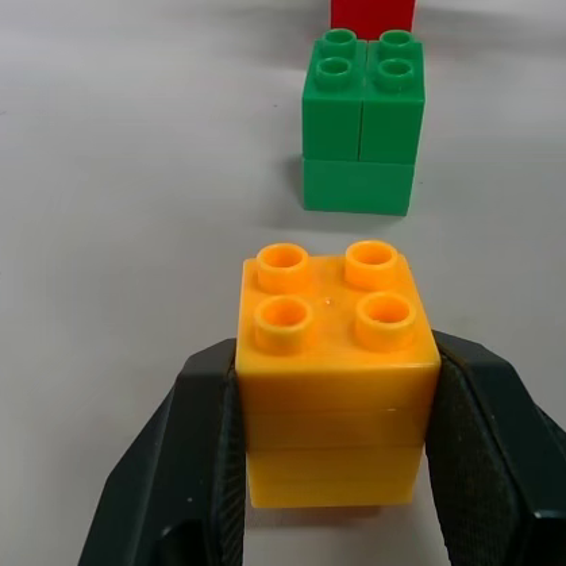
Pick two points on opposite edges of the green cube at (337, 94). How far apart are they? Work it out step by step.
Physical span ≈ 1.6 cm
Endpoints: (303, 92), (362, 96)
Span in the image = √((362 - 303)² + (96 - 92)²) = 59 px
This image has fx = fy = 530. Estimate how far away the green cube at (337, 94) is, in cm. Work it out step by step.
Depth = focal length × physical span / span in the image = 530 × 1.6 / 59 = 14.4 cm
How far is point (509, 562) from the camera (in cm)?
6.1
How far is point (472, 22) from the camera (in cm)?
23.6
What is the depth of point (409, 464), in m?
0.094
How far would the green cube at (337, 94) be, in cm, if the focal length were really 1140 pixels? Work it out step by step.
Depth = focal length × physical span / span in the image = 1140 × 1.6 / 59 = 30.9 cm
